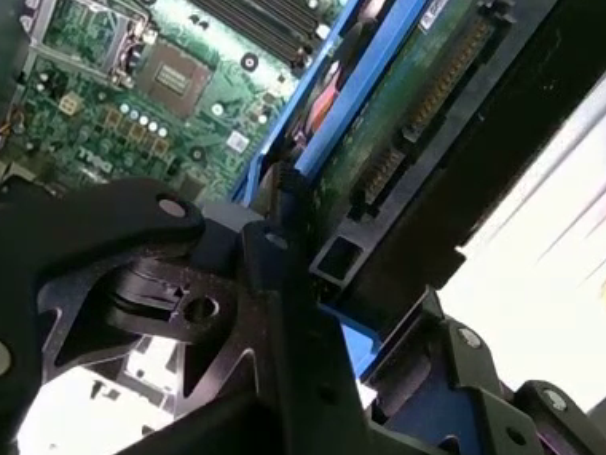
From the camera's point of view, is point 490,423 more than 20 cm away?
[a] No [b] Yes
[a] No

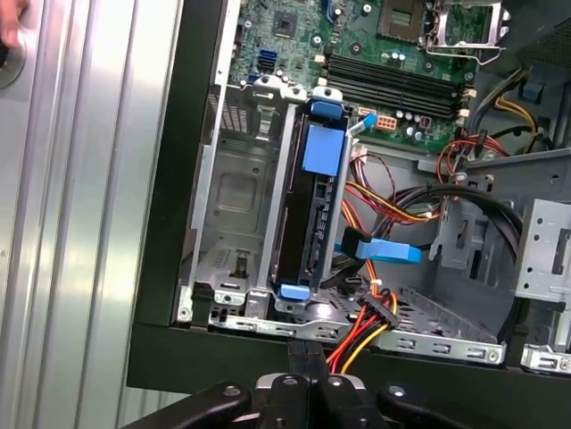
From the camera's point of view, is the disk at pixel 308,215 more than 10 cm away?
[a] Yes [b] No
[a] Yes

